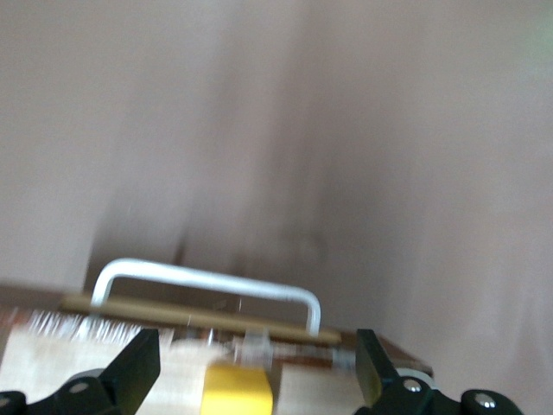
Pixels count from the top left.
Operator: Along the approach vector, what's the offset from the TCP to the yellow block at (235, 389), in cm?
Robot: ~7.3 centimetres
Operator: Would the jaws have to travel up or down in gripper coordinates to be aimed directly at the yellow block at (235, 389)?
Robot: Down
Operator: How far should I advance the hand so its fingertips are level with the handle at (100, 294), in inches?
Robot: ~4.5 inches
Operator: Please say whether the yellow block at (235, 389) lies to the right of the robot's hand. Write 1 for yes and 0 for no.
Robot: 0
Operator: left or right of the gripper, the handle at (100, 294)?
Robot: Left
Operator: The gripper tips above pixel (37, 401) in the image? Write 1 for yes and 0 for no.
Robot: 1
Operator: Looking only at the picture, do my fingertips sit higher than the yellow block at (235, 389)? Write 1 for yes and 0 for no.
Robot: 1
